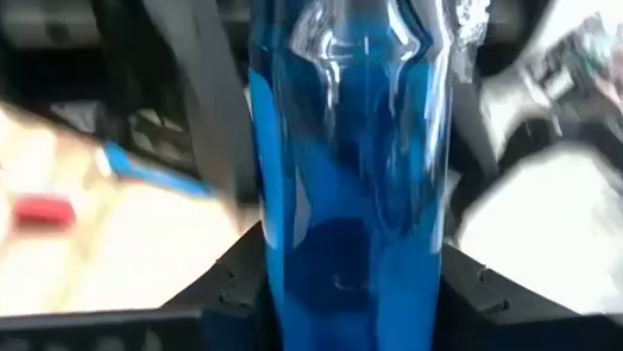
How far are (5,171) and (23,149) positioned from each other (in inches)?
1.89

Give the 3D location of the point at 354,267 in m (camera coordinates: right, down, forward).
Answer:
(0.007, 0.015, 0.063)

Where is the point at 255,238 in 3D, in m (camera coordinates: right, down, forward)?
(-0.013, 0.014, 0.087)

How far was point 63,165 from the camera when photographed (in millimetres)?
567

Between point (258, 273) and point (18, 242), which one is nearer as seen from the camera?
point (258, 273)

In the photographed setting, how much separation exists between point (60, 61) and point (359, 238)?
0.392 feet

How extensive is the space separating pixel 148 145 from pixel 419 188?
67.2 cm

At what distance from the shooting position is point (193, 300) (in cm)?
6.2

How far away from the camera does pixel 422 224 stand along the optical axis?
6.2 centimetres

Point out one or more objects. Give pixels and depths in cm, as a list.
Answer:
- bottle (354, 164): 5.9 cm

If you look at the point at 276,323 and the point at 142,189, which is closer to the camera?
the point at 276,323

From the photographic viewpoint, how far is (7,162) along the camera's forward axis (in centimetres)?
52.3

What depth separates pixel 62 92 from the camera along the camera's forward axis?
0.130 metres

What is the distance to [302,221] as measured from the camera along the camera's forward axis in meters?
0.061

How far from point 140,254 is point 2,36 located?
0.480 meters

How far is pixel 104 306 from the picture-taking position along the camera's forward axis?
480mm

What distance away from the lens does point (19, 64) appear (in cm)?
12.2

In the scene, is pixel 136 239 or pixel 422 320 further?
pixel 136 239
